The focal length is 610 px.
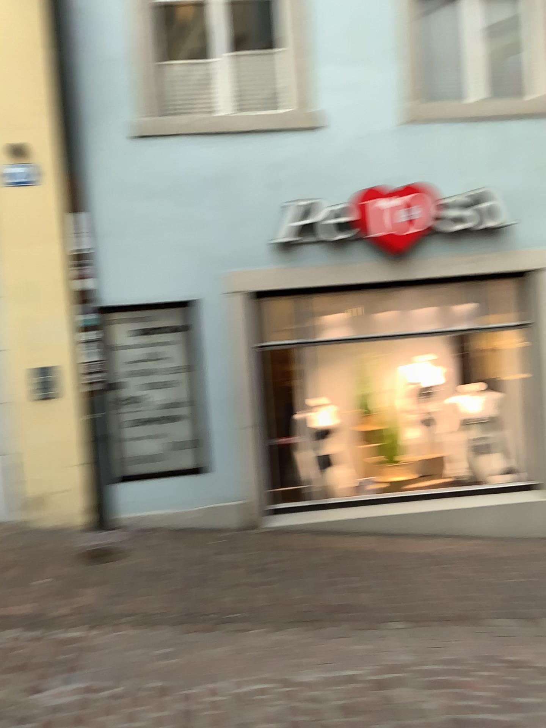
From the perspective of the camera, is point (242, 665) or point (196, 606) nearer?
point (242, 665)

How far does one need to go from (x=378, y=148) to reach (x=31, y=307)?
9.41ft

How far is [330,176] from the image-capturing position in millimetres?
4652

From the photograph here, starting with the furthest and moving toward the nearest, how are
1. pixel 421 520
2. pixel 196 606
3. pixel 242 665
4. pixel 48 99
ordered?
1. pixel 421 520
2. pixel 48 99
3. pixel 196 606
4. pixel 242 665

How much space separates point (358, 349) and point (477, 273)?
3.59 feet

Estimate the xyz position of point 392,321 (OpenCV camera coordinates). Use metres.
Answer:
(0.97, -0.28, 4.86)

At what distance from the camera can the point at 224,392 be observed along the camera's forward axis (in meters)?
4.70

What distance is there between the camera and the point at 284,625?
318 cm

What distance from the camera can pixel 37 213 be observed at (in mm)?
4414

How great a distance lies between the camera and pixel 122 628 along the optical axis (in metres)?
3.06

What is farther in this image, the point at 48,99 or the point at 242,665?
the point at 48,99

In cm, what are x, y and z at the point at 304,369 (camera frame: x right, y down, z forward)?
(26, 11, 491)

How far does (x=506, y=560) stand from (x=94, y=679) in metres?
2.90

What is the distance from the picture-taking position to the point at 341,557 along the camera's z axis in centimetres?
414

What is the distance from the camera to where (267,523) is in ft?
15.4

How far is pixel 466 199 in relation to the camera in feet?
15.0

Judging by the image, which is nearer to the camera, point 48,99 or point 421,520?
point 48,99

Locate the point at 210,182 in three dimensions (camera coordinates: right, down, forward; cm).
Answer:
(-47, -133, 462)

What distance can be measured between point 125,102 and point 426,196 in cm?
238

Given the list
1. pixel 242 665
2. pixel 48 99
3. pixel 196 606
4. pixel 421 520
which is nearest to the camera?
pixel 242 665

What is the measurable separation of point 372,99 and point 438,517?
3.30 metres

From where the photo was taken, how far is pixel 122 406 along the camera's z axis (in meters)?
4.62

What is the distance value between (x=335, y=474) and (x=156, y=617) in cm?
209
